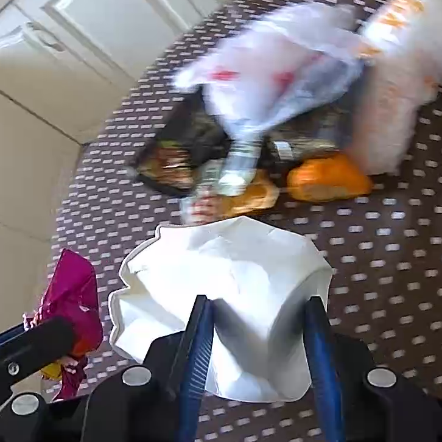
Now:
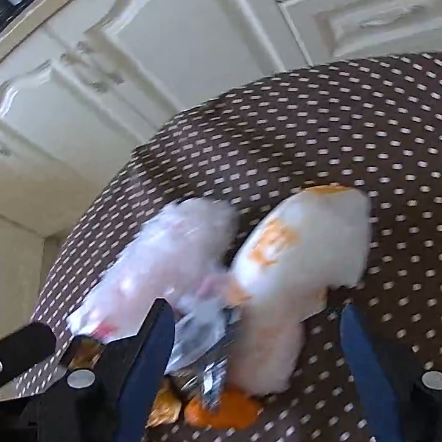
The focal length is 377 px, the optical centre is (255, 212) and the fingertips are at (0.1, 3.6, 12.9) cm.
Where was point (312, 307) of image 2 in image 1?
[423, 90]
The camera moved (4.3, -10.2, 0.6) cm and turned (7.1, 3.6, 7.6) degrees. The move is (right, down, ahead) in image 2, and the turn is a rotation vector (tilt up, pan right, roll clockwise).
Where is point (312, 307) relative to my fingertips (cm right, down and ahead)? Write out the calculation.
In image 1: (423, 90)
Lens distortion: too large to triangulate
Estimated depth ~ 18.8 cm
Right of the camera ~ 2.9 cm
Down from the camera ~ 4.9 cm
Offset = (right, down, depth) - fingertips = (2.9, 4.9, 18.8) - (0.1, 3.6, 12.9) = (2.8, 1.3, 5.9) cm
Between the fingers? no
